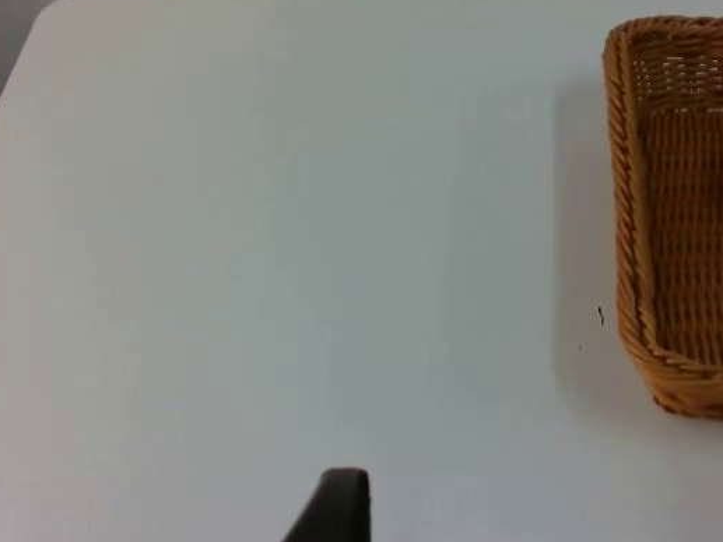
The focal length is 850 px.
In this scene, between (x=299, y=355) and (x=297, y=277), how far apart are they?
5.9 centimetres

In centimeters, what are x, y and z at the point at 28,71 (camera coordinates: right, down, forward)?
(-25.6, -15.3, 68.1)

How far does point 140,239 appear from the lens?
1.809ft

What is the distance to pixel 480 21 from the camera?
27.18 inches

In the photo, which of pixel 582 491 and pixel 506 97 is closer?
pixel 582 491

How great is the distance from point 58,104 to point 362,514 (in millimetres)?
583

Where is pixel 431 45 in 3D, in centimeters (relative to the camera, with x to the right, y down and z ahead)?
(5.5, -17.6, 67.4)

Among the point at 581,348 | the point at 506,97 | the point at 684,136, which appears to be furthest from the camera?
the point at 506,97

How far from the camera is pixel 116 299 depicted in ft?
1.704

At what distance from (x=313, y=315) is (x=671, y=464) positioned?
0.692 feet

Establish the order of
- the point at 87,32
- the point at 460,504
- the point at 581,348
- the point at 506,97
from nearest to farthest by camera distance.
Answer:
the point at 460,504 < the point at 581,348 < the point at 506,97 < the point at 87,32

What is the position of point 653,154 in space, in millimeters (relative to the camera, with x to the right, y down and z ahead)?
(189, -75, 553)

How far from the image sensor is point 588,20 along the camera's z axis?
683 mm

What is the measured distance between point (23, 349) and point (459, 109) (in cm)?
33.1

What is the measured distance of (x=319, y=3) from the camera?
722 millimetres

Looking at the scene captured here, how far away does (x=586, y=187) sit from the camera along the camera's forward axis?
0.557m

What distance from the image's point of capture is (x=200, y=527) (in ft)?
1.372

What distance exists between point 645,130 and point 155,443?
36.8 centimetres

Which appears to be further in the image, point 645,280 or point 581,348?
point 581,348

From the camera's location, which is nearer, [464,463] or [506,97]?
[464,463]

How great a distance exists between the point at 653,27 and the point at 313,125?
0.237m

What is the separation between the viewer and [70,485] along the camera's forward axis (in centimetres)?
43.8

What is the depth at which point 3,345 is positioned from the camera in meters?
0.501
